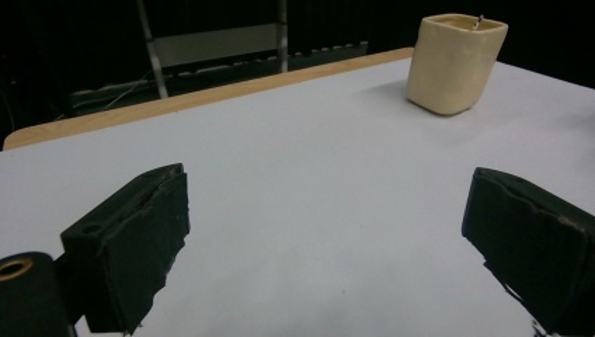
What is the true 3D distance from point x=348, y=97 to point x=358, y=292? Estimated: 31.6 centimeters.
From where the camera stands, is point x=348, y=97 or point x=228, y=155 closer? I'd say point x=228, y=155.
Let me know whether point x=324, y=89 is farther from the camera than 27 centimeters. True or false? True.
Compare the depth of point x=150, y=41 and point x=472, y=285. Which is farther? Point x=150, y=41 is further away.
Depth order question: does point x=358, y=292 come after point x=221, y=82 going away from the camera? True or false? False.
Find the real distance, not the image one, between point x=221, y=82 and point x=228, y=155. Straight line: 188.4 centimeters.
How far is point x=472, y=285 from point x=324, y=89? It's about 34.8 centimeters.
